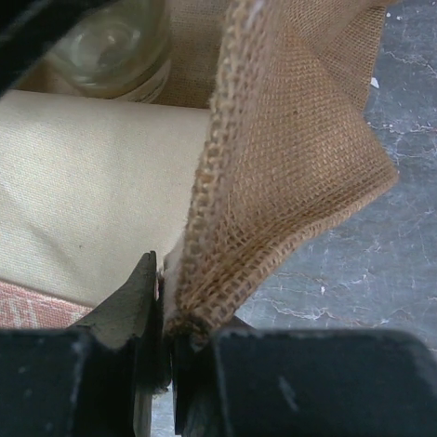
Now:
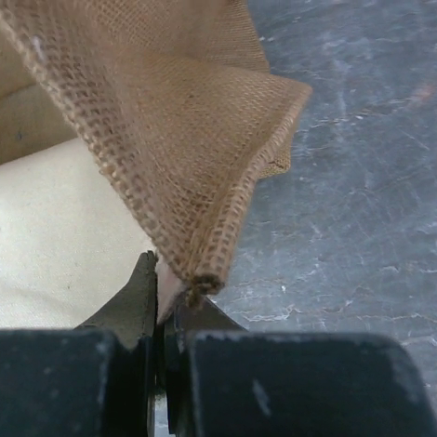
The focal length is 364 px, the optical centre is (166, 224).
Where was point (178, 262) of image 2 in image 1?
moved
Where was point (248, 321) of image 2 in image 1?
[277, 311]
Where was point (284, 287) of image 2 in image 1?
[323, 289]
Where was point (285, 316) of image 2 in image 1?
[316, 317]
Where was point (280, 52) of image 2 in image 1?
[403, 36]
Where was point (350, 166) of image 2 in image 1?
[435, 184]
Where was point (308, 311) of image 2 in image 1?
[340, 319]
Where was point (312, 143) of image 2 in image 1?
[404, 149]
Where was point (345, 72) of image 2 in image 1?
out of view
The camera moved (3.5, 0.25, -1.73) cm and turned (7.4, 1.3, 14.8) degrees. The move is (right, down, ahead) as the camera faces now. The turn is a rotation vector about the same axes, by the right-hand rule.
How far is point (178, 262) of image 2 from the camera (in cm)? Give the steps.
Same point in image 1: it moved, so can't triangulate
Depth by eye ≈ 8.8 cm
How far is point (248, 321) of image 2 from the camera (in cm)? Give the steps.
Same point in image 1: (277, 311)
Lens distortion: small
Without the rotation = (277, 311) rotated by (-7.4, -1.3, -14.8) degrees = (297, 329)
Disparity in x = 297 − 248 = 49 px
Pixels from centre = 297 − 166 = 131 px
Depth = (focal length × move right − pixels from centre × move ahead) / disparity = (364 × 3.5 − 131 × (-1.73)) / 49 = (1274 − (-226.63)) / 49 = 1500.63 / 49 = 30.6 cm
